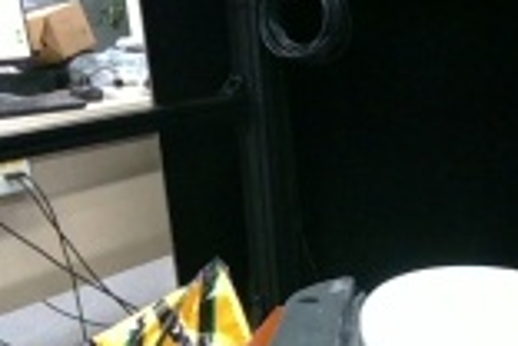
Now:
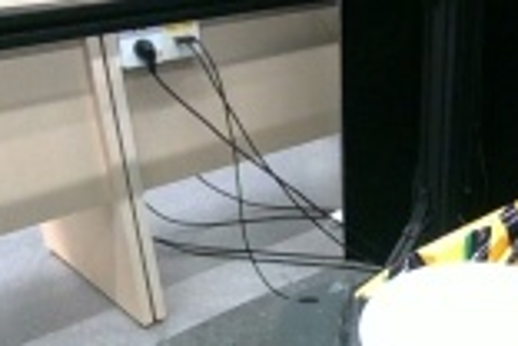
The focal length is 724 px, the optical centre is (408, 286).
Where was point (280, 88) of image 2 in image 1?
[113, 214]
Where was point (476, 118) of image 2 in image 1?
[297, 227]
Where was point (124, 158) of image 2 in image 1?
out of view
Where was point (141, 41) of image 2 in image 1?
out of view
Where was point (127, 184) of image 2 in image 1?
out of view
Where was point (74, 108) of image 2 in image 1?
out of view
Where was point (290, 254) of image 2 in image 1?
out of view
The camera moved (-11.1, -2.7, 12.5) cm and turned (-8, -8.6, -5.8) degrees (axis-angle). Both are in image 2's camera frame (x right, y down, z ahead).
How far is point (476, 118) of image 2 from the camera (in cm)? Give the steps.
Same point in image 1: (297, 227)
Lens distortion: small
Without the rotation = (297, 227) rotated by (8, 8.6, 5.8) degrees = (417, 119)
Shift in x = 417 - 476 = -59 px
Pixels from centre = 417 - 408 = 9 px
Depth = (focal length × move right - pixels from centre × move ahead) / shift = (724 × (-11.1) - 9 × 12.5) / (-59) = (-8036.4 - 112.5) / (-59) = -8148.9 / (-59) = 138.1 cm
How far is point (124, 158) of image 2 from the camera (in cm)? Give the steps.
Same point in image 1: out of view, so can't triangulate
Estimated depth ≈ 146.3 cm
